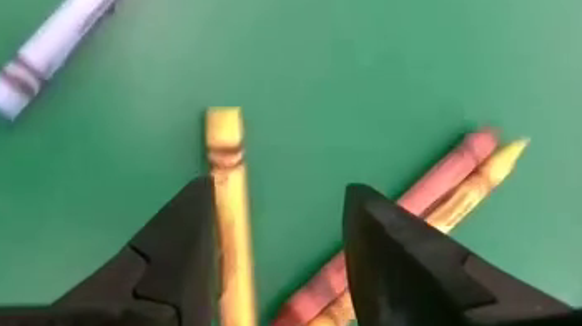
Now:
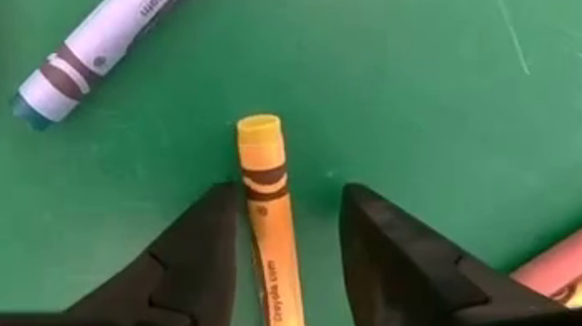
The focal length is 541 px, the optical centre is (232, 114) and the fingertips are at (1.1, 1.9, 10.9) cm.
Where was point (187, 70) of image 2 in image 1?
[113, 72]
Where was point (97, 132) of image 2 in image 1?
[43, 126]
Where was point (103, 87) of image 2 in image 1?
[47, 89]
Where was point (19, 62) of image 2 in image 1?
out of view
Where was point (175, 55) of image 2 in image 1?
[103, 61]
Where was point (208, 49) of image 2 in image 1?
[129, 54]
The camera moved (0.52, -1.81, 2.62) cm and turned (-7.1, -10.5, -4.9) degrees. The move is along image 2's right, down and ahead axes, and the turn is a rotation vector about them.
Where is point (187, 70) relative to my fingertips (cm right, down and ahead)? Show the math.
In image 1: (113, 72)
Lens distortion: small
Without the rotation = (113, 72) rotated by (7.1, 10.5, 4.9) degrees = (220, -1)
Disparity in y = -1 − 70 = -71 px
Pixels from centre = -1 − 114 = -115 px
Depth = (focal length × move down − pixels from centre × move ahead) ÷ disparity = (541 × (-1.81) − (-115) × 2.62) ÷ (-71) = (-979.21 − (-301.3)) ÷ (-71) = -677.91 ÷ (-71) = 9.5 cm
Right of the camera = (x − centre x) × depth ÷ focal length = (187 − 232) × 9.5 ÷ 541 = -0.8 cm
Down from the camera = (y − centre y) × depth ÷ focal length = (70 − 114) × 9.5 ÷ 541 = -0.8 cm
Offset = (right, down, depth) − fingertips = (-0.8, -0.8, 9.5) − (1.1, 1.9, 10.9) = (-1.9, -2.7, -1.4) cm
Between the fingers? no
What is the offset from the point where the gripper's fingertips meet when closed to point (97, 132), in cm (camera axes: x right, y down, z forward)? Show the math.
In image 1: (43, 126)
Lens distortion: small
Without the rotation = (43, 126) rotated by (7.1, 10.5, 4.9) degrees = (150, 48)
Disparity in y = 48 − 132 = -84 px
Pixels from centre = 48 − 114 = -66 px
Depth = (focal length × move down − pixels from centre × move ahead) ÷ disparity = (541 × (-1.81) − (-66) × 2.62) ÷ (-84) = (-979.21 − (-172.92)) ÷ (-84) = -806.29 ÷ (-84) = 9.6 cm
Right of the camera = (x − centre x) × depth ÷ focal length = (97 − 232) × 9.6 ÷ 541 = -2.4 cm
Down from the camera = (y − centre y) × depth ÷ focal length = (132 − 114) × 9.6 ÷ 541 = 0.3 cm
Offset = (right, down, depth) − fingertips = (-2.4, 0.3, 9.6) − (1.1, 1.9, 10.9) = (-3.5, -1.6, -1.3) cm
Between the fingers? no
